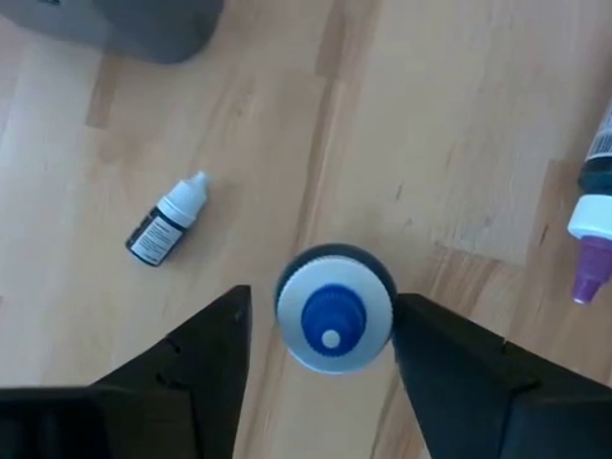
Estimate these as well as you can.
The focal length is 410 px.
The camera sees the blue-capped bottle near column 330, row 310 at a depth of 98 millimetres.
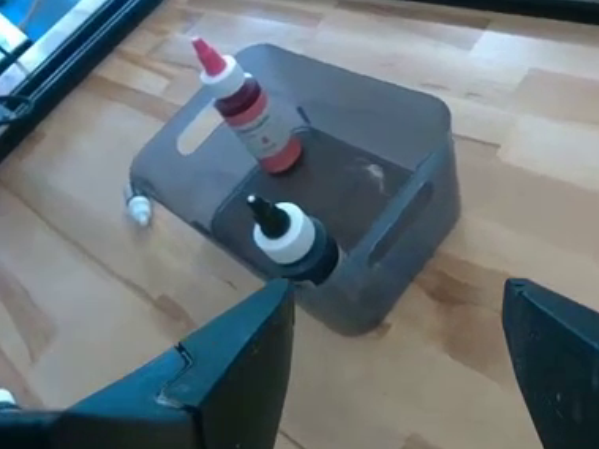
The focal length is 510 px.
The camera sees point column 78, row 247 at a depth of 483 millimetres.
